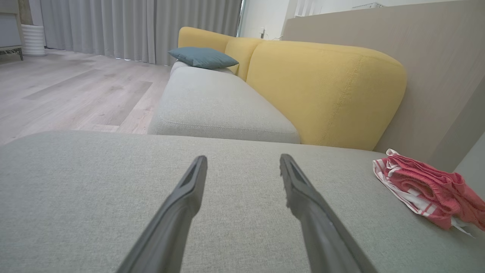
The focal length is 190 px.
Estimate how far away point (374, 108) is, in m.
0.663
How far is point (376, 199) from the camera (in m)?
0.348
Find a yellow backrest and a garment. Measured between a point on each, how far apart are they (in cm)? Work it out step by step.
Yellow backrest: at (326, 87), depth ≈ 68.6 cm
Garment: at (428, 189), depth ≈ 32.6 cm
Offset in the image plane ≈ 29.8 cm
Depth offset = 68.6 − 32.6 = 36.0 cm
Total distance = √(offset in the image plane² + depth offset²) = √(29.8² + 36.0²) = 46.7 cm
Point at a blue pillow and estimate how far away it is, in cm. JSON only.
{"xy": [202, 58], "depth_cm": 156.9}
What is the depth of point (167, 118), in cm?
60.4
